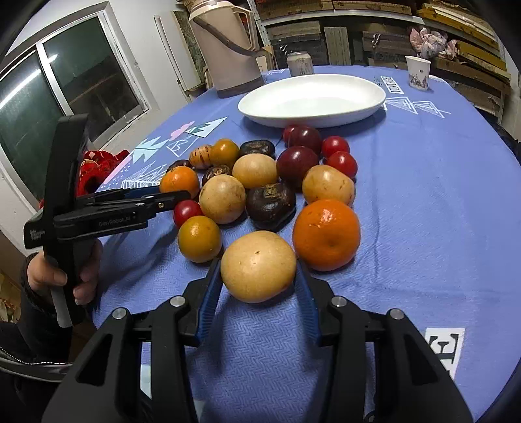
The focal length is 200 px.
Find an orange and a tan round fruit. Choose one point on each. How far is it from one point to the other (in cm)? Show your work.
Orange: at (326, 229), depth ≈ 10.5 cm
Tan round fruit: at (259, 262), depth ≈ 10.2 cm
Gap in the image plane ≈ 4.0 cm
Depth gap = 10.5 − 10.2 = 0.3 cm
Distance = √(gap in the image plane² + depth gap²) = √(4.0² + 0.3²) = 4.0 cm
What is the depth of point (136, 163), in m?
0.39
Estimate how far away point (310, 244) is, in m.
0.11
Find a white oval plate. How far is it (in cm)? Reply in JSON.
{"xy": [321, 100], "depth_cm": 31.7}
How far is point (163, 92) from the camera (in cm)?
122.8
